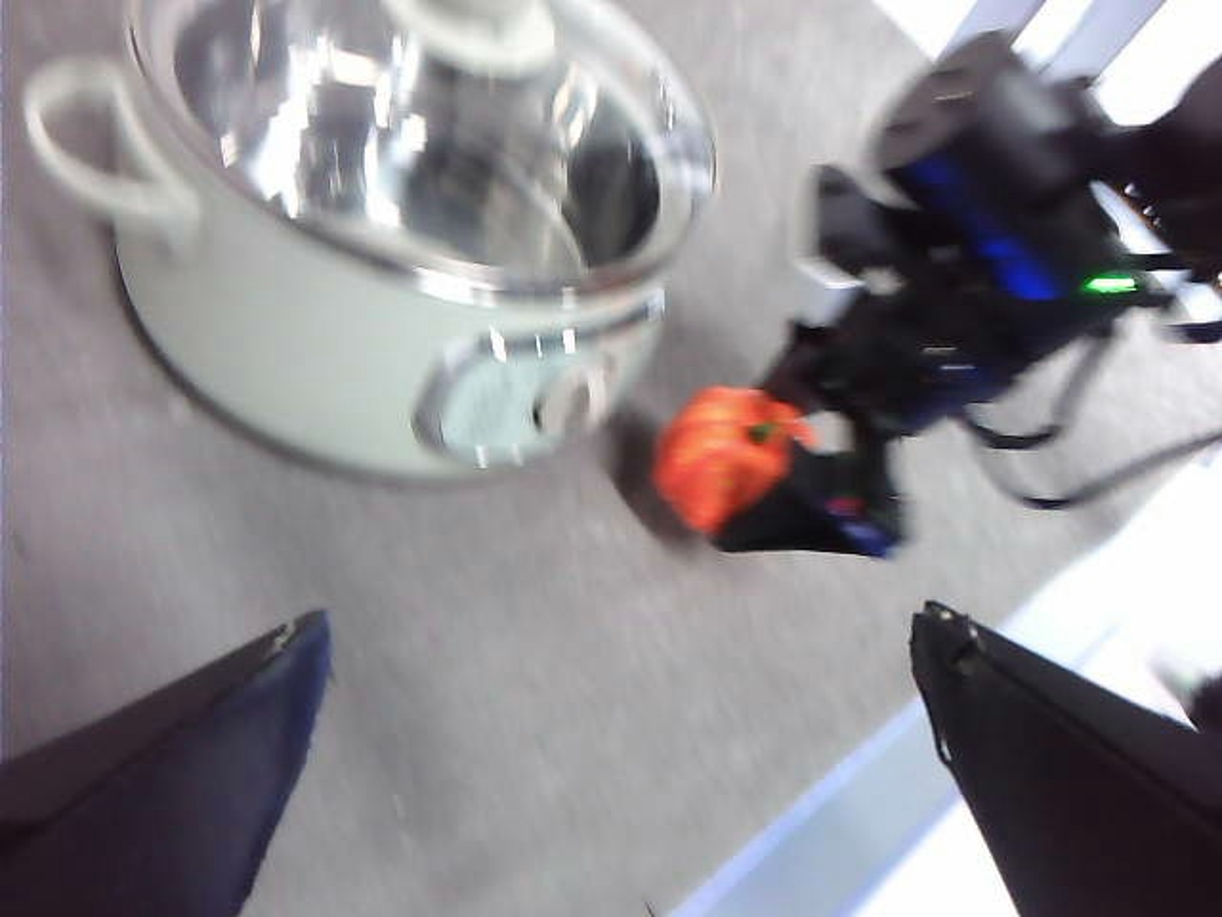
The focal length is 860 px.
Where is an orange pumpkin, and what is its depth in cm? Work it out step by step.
Location: (722, 453)
Edge pixels: (672, 503), (776, 399)
Apparent span = sqrt((776 - 672)^2 + (503 - 399)^2) = 147 px
Real span ≈ 7.0 cm
Depth = focal length * real span / apparent span = 860 * 7.0 / 147 = 41.0 cm
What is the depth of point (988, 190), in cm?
30.0
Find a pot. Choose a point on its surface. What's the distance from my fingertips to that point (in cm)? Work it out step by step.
Where the fingertips would meet: pixel (624, 634), depth ≈ 13.3 cm
Pot: pixel (401, 218), depth ≈ 48.8 cm
Forward = object depth - fingertip depth = 48.8 - 13.3 = 35.5 cm
Right of the fingertips ≈ -12.5 cm
Down from the fingertips ≈ -16.2 cm
Total distance = sqrt(forward^2 + right^2 + down^2) = sqrt(35.5^2 + (-12.5)^2 + (-16.2)^2) = 41.0 cm
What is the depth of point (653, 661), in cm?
41.3
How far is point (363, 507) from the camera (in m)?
0.405
